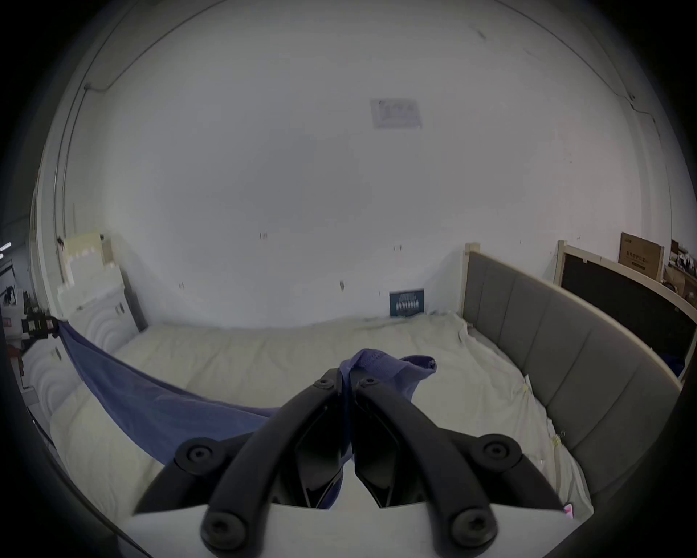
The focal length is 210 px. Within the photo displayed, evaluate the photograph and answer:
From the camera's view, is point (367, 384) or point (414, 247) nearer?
point (367, 384)

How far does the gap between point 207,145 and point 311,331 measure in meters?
1.105

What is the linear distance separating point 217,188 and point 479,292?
129.0cm

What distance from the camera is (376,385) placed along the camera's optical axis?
0.272 feet

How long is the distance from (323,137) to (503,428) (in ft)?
3.886

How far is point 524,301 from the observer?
1.530ft

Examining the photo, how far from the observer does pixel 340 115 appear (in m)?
0.728

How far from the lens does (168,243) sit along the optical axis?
908mm

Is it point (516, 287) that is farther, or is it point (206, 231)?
point (206, 231)

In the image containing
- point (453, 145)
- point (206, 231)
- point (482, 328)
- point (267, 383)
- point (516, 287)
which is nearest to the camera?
point (516, 287)

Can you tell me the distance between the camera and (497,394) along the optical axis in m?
0.415

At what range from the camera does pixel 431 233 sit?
2.932 feet

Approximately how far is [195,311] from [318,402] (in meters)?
1.352

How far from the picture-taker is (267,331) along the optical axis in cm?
96.9

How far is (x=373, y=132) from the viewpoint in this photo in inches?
29.65

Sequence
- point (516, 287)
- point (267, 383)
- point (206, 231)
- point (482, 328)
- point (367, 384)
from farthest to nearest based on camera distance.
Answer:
point (206, 231) → point (482, 328) → point (267, 383) → point (516, 287) → point (367, 384)

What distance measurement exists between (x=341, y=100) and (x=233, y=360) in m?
1.231

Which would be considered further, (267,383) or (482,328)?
(482,328)

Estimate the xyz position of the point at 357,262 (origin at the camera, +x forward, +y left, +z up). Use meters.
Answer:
(0.940, -0.040, 0.079)

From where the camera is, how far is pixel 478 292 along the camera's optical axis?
0.740 m

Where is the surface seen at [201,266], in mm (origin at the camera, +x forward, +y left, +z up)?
(952, 813, 71)

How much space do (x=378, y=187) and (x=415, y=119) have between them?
1.270 ft

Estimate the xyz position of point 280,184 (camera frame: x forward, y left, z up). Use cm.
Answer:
(83.0, 30.5, 42.6)
